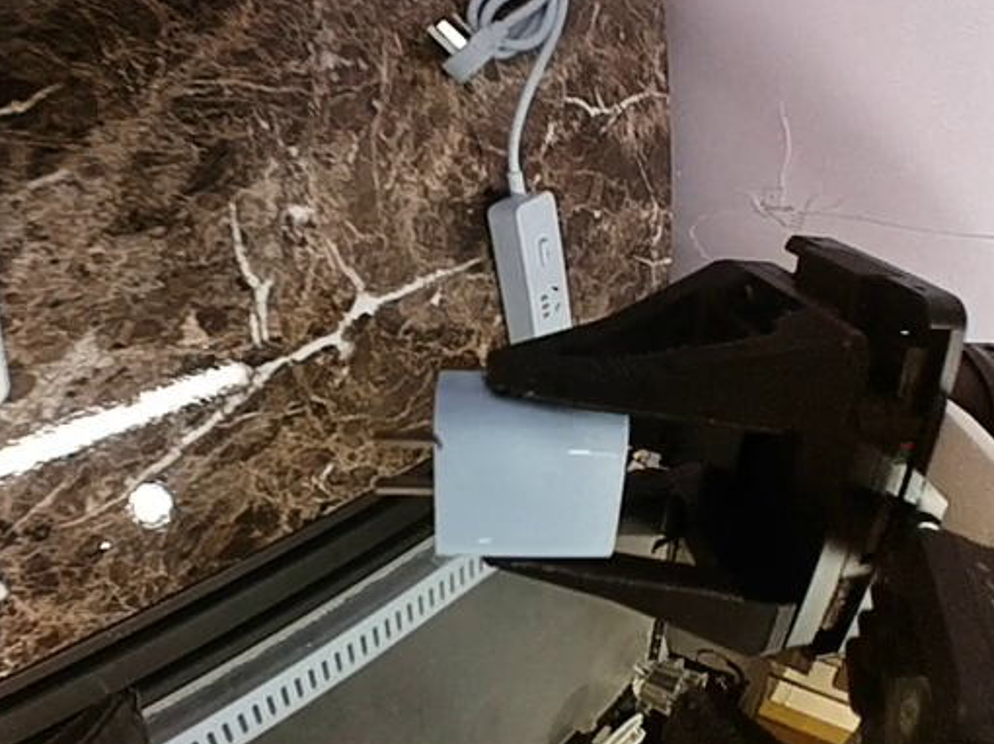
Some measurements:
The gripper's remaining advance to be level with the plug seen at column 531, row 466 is 6 centimetres.
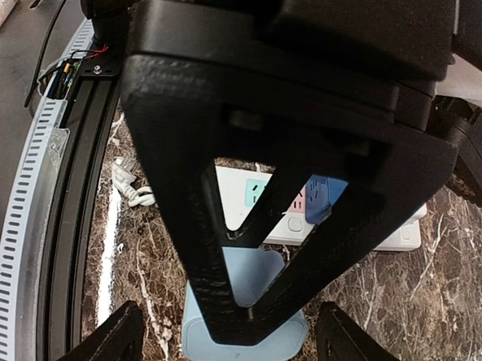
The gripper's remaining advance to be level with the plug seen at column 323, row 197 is 17 centimetres.
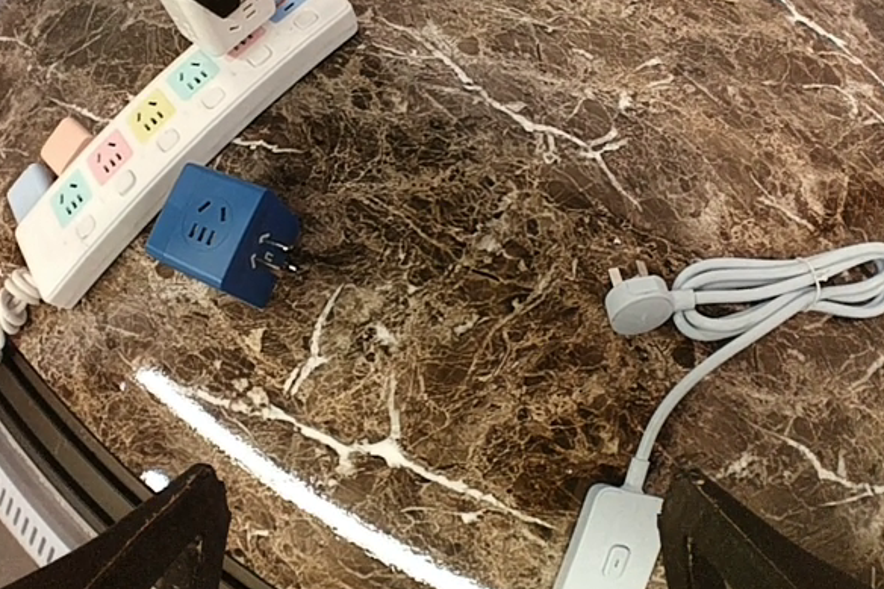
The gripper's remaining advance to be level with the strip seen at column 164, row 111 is 26 centimetres.
